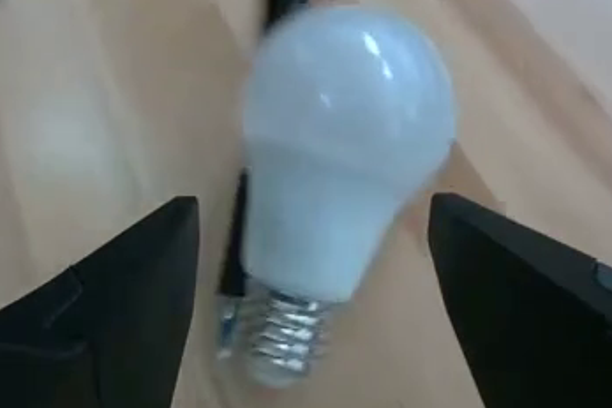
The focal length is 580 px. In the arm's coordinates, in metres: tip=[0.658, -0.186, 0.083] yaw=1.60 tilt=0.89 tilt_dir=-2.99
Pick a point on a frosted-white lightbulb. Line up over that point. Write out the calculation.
Frosted-white lightbulb: at (337, 151)
Spot straight below the gripper: (344, 273)
Error right in the picture ~ 0.000 m
Error up in the picture ~ 0.025 m
Picture right, in the arm's axes = (cos(yaw), sin(yaw)) = (cos(1.60), sin(1.60)) = (-0.029, 1.000)
Picture up, in the arm's axes = (-sin(yaw), cos(yaw)) = (-1.000, -0.029)
Move = error right * picture right + error up * picture up = 0.000 * (-0.029, 1.000) + 0.025 * (-1.000, -0.029) = (-0.025, -0.001) m
Goal = tip + move = (0.658, -0.186) + (-0.025, -0.001) = (0.633, -0.187) m
Distance to move = sqrt((-0.025)**2 + (-0.001)**2) = 0.025 m
Lined up to begin with (within 0.02 m)? 0.025 >= 0.02, so no
